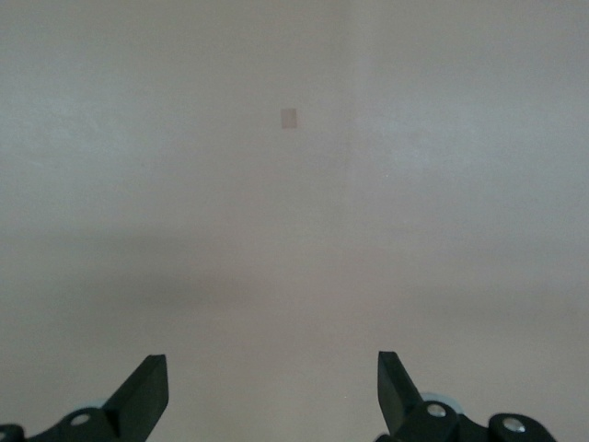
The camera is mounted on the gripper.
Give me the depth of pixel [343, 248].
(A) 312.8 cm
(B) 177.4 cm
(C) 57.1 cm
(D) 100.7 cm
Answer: C
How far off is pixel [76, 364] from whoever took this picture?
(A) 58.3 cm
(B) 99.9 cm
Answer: A
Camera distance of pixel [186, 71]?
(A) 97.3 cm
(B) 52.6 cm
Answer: B
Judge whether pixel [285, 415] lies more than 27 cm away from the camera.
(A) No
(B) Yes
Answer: B
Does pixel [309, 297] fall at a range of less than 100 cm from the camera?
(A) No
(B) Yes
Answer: B
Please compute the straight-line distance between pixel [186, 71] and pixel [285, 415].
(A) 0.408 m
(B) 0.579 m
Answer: B
